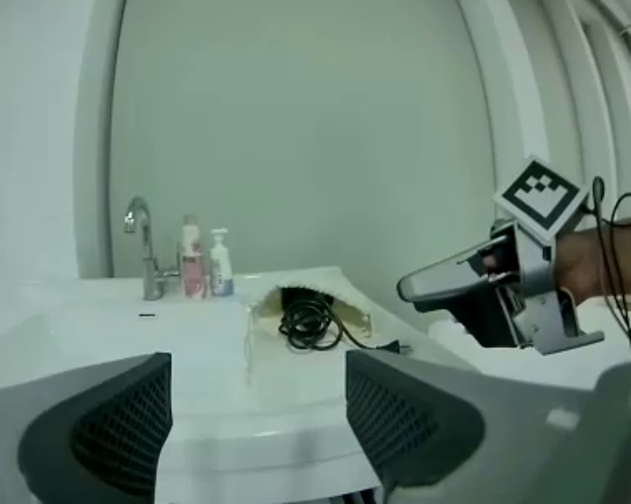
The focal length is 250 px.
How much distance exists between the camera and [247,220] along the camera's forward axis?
793 mm

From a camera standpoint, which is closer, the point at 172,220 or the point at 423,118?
the point at 172,220

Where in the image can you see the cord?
(307, 320)

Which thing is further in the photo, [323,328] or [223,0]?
[223,0]

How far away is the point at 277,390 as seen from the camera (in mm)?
309

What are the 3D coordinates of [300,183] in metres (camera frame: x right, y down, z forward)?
(-0.046, -0.229, 0.825)

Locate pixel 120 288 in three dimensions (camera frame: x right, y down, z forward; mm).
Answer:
(-511, 108, 541)

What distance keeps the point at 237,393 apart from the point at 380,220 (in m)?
0.761

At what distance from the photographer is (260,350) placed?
15.43 inches

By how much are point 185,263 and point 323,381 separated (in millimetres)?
408

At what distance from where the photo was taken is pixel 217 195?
2.488 ft

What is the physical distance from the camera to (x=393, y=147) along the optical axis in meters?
0.898

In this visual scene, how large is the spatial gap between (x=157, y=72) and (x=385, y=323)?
103.9cm

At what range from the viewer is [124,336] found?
0.455 metres

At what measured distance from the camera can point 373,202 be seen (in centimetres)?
90.0

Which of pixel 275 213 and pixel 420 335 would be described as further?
pixel 275 213

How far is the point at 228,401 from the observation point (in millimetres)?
284

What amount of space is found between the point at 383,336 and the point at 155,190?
77.7 cm
